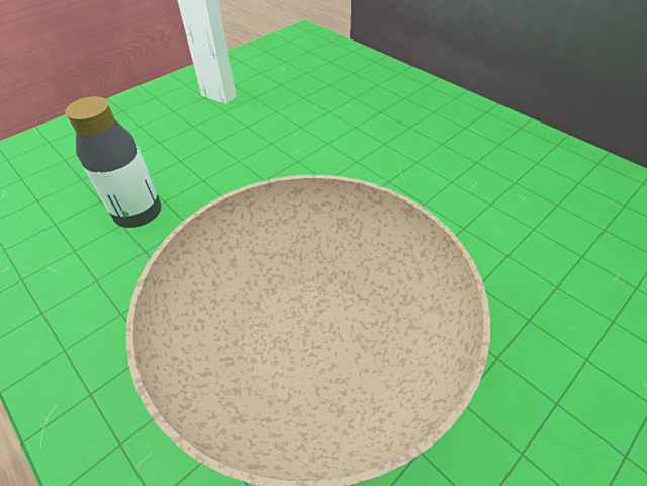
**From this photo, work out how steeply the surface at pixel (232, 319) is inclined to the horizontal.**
30°.

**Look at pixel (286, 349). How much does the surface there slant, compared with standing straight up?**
90°.

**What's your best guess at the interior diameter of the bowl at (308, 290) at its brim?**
206 millimeters.

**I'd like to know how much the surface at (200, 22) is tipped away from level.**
90°.

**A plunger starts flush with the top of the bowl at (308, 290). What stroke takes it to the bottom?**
58 millimeters.

